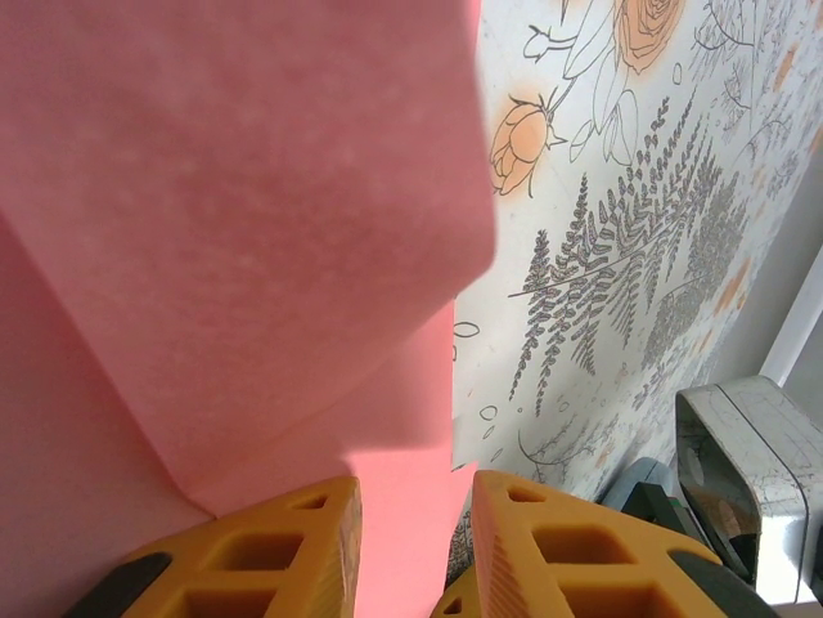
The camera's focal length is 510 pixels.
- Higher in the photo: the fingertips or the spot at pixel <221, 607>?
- the fingertips
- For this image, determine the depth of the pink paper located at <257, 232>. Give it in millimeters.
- 59 mm
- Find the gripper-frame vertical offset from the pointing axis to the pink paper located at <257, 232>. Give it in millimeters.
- up by 54 mm
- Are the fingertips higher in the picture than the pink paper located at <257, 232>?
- no
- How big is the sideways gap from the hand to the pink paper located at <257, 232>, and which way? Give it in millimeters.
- left by 19 mm
